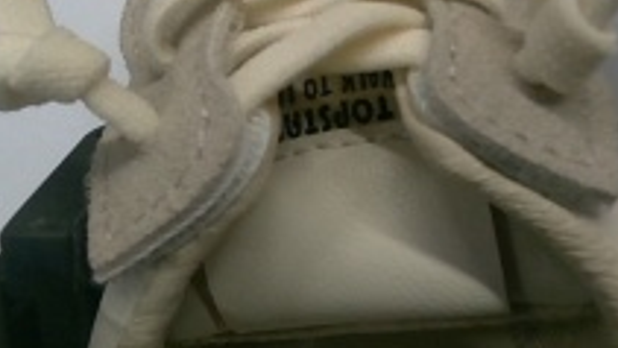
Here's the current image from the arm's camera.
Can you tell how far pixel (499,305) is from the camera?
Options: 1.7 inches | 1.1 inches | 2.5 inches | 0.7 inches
2.5 inches
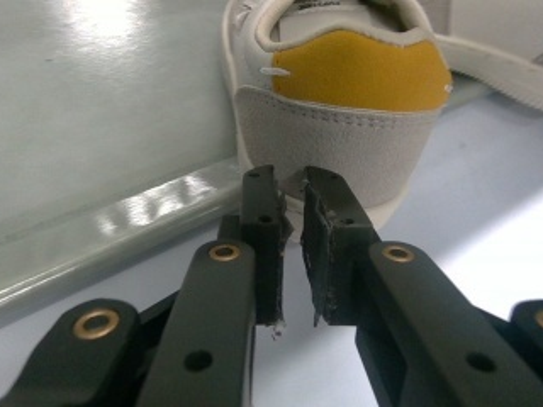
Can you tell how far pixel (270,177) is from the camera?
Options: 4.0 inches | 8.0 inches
4.0 inches
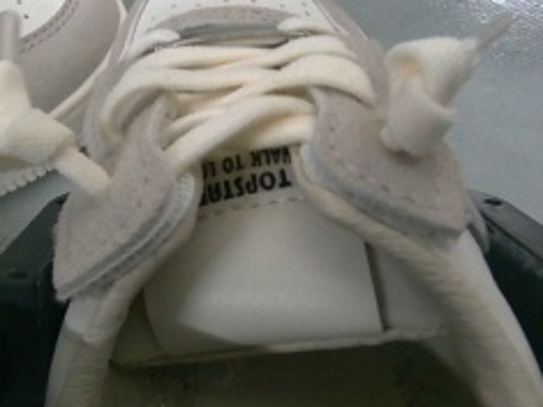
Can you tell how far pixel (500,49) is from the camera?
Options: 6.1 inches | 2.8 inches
6.1 inches
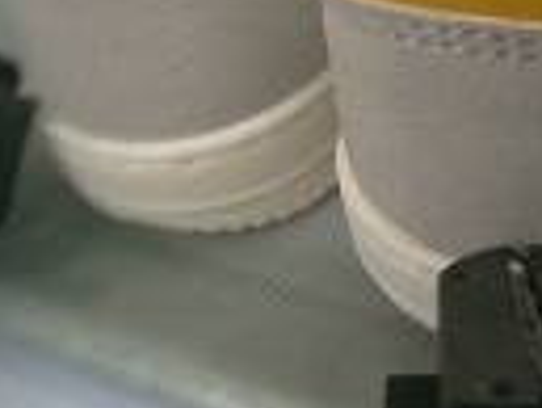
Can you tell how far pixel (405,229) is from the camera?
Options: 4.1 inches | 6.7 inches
4.1 inches
